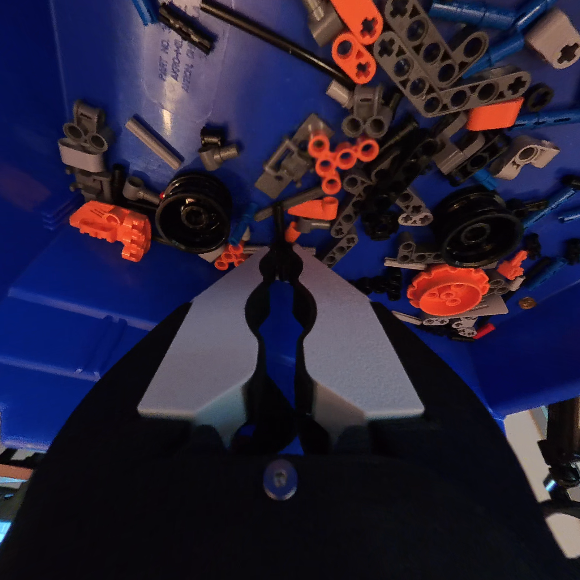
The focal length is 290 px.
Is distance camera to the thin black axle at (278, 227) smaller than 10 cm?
No.
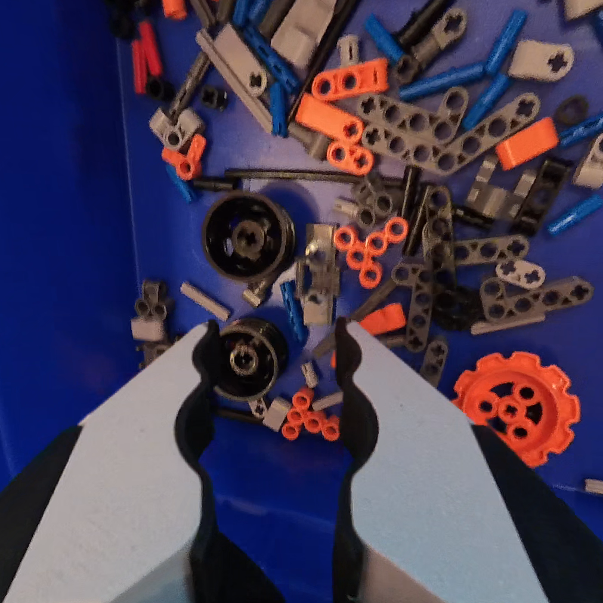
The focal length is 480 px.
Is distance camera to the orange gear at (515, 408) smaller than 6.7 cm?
No.
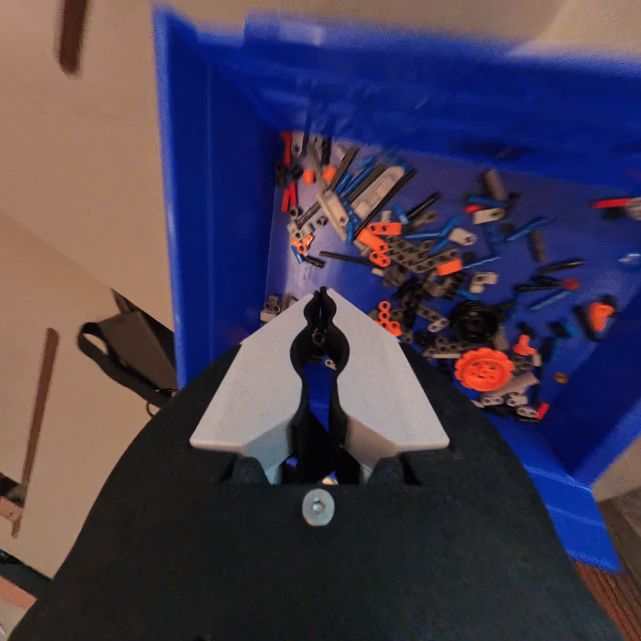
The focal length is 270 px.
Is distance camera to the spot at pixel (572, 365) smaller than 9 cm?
No.
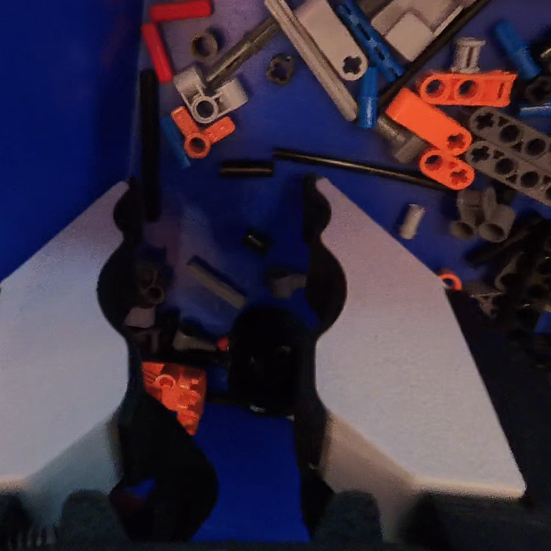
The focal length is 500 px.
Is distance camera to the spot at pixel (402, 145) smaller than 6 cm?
No.
